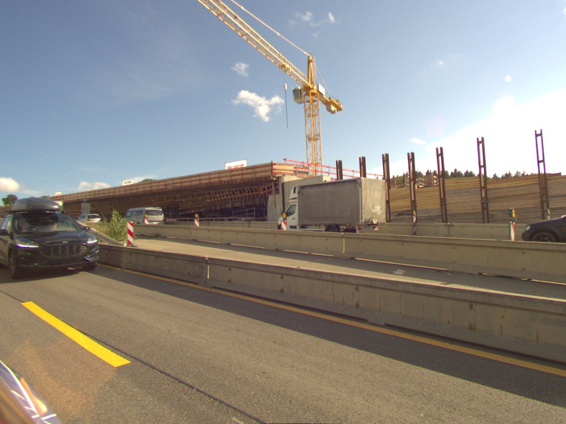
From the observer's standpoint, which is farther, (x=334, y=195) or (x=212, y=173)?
(x=212, y=173)

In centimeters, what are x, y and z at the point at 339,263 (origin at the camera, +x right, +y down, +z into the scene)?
(168, 148, 1029)

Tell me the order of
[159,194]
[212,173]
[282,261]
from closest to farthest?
[282,261]
[212,173]
[159,194]

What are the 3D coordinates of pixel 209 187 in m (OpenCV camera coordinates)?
(-8.19, -2.63, 39.89)

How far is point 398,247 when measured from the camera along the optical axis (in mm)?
9726

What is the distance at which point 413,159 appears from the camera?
966 inches

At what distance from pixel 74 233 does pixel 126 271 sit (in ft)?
5.88

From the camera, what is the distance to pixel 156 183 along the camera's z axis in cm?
4681

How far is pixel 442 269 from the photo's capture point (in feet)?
28.5

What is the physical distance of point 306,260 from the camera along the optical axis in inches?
438

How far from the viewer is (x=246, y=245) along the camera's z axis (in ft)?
52.5

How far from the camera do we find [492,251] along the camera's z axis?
7.69 metres

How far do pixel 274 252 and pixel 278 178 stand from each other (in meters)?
20.6

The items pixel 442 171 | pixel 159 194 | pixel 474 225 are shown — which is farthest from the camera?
pixel 159 194

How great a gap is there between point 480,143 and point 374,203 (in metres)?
9.51

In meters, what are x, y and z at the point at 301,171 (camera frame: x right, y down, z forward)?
(1.90, -3.92, 35.12)

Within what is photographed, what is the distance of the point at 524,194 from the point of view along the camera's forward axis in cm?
1985

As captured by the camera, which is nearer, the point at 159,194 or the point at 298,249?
the point at 298,249

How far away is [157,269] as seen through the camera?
889 centimetres

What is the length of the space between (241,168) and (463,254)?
2942 cm

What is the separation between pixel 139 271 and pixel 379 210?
12.1 metres

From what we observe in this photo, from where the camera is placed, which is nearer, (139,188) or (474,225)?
(474,225)

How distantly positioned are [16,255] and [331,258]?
8.59 m
